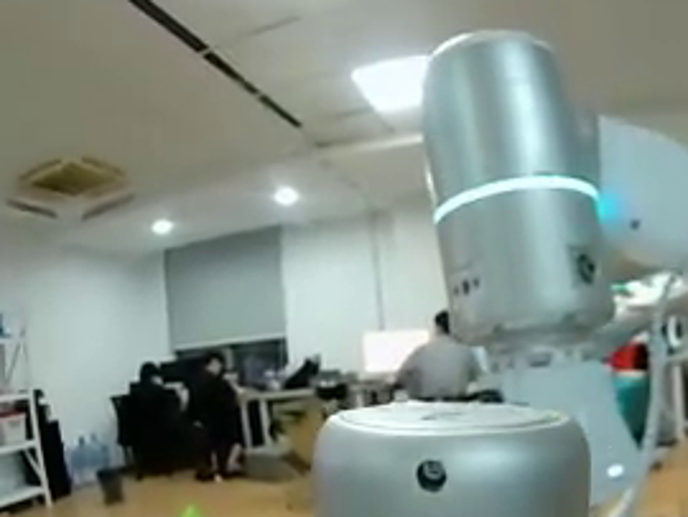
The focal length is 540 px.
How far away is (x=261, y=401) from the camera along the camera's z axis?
505.9 cm

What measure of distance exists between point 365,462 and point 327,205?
516.6 cm

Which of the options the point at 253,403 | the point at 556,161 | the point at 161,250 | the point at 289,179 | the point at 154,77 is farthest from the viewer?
the point at 161,250

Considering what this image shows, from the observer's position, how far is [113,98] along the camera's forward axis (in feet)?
9.524

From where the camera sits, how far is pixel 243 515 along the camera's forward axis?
340.9 centimetres

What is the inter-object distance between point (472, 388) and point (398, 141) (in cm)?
186.5

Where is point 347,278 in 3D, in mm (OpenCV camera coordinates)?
(36, 194, 5174)

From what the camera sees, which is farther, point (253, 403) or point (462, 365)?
point (253, 403)

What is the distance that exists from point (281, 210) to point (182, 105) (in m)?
2.125

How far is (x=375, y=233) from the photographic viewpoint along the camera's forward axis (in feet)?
16.982

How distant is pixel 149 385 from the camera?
5.006 meters

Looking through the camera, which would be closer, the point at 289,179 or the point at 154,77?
the point at 154,77

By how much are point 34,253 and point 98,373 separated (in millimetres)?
1364

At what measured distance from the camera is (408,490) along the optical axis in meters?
0.070

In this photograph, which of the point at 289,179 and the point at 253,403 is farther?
the point at 253,403

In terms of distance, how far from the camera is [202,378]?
4.998 meters

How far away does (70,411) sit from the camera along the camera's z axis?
4.673 m

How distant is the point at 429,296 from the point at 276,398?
171.9 cm

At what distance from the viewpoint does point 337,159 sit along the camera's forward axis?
417.9cm

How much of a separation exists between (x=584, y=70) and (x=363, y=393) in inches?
127.16

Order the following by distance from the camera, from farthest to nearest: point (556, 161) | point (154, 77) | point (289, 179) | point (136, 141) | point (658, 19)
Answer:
point (289, 179) → point (136, 141) → point (154, 77) → point (658, 19) → point (556, 161)

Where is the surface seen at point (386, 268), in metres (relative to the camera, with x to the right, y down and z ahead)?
(0.395, 0.097, 5.090)

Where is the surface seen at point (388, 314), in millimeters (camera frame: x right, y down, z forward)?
(414, 522, 5009)
